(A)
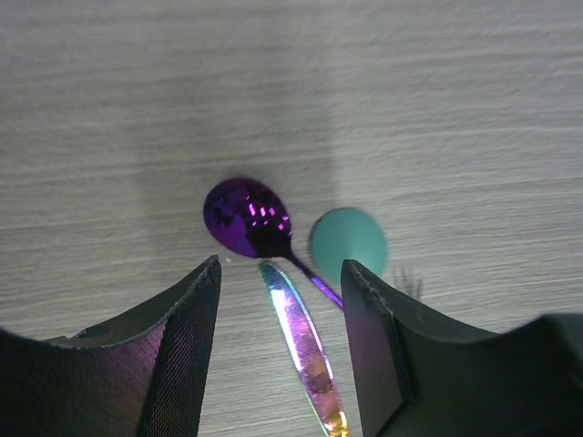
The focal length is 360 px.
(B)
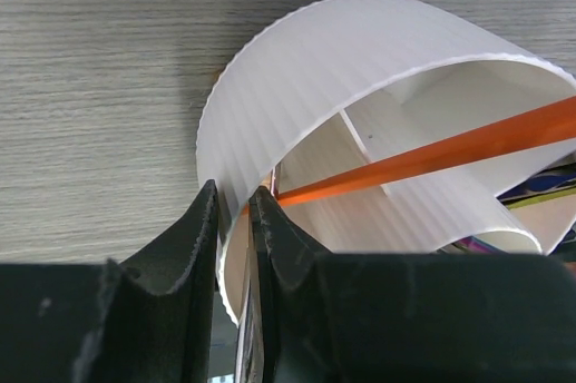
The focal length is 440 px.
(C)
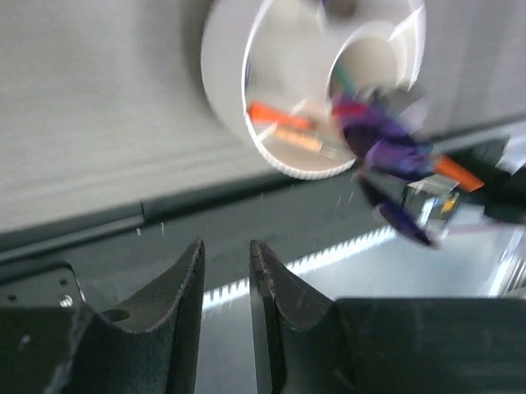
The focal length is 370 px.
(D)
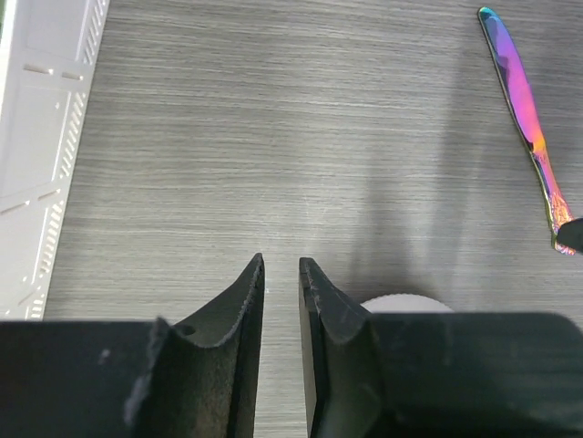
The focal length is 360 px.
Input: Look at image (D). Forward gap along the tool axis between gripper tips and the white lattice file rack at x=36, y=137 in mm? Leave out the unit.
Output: 89
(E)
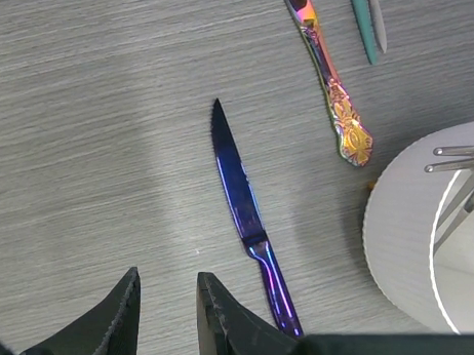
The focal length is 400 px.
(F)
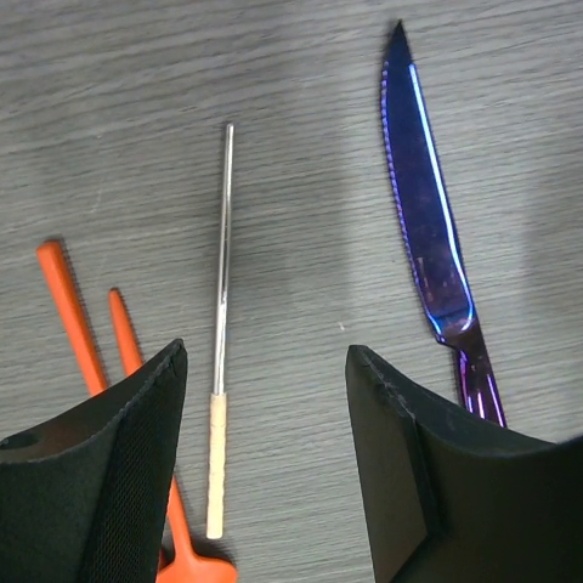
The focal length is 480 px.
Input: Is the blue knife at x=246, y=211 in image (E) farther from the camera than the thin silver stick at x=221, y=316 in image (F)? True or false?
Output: true
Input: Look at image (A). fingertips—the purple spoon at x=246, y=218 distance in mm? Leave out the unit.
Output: 45
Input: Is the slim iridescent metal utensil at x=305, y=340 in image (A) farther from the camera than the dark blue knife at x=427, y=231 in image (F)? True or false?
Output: true
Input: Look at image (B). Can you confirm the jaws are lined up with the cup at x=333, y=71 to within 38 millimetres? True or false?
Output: false
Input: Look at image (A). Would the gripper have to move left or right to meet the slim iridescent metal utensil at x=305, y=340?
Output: right
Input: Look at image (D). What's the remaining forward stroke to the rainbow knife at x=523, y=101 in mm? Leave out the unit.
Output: 168
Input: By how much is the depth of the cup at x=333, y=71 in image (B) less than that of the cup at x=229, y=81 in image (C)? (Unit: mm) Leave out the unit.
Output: 109
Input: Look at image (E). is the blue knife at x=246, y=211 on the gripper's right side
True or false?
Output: true
